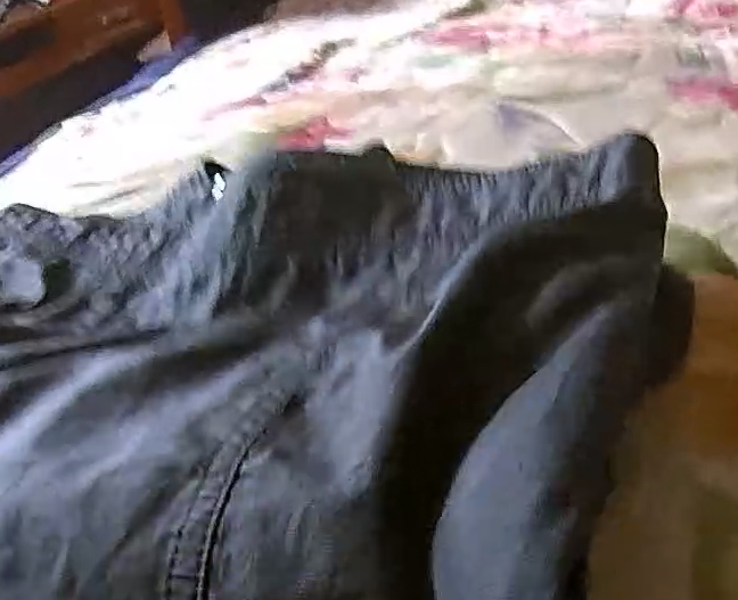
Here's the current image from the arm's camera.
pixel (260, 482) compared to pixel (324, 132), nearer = Pixel (260, 482).
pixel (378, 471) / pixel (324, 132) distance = 519 mm.
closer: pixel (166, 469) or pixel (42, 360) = Pixel (166, 469).
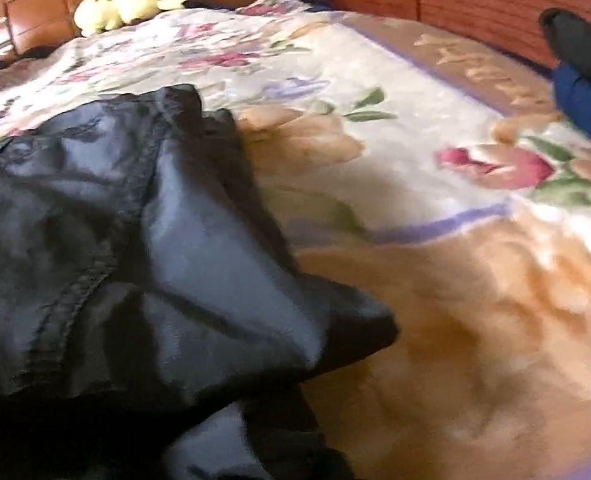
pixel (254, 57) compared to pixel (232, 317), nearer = Pixel (232, 317).
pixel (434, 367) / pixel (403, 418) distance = 26 mm.
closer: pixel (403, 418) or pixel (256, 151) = Pixel (403, 418).
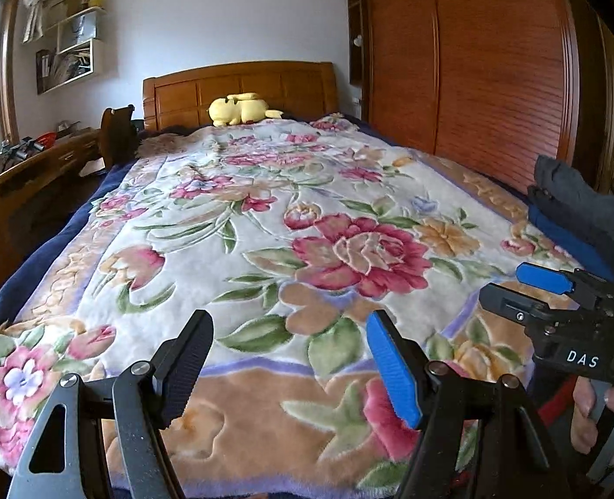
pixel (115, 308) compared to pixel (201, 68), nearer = Pixel (115, 308).
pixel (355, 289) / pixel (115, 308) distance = 371 mm.
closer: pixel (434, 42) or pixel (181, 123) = Pixel (434, 42).
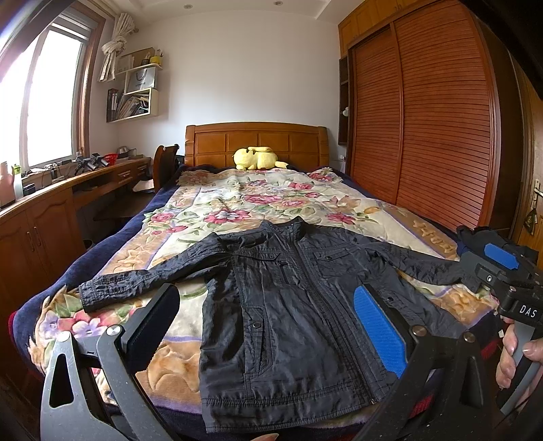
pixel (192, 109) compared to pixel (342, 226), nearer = Pixel (342, 226).
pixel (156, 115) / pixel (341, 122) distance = 1826 mm.
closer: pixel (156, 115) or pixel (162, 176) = Pixel (162, 176).
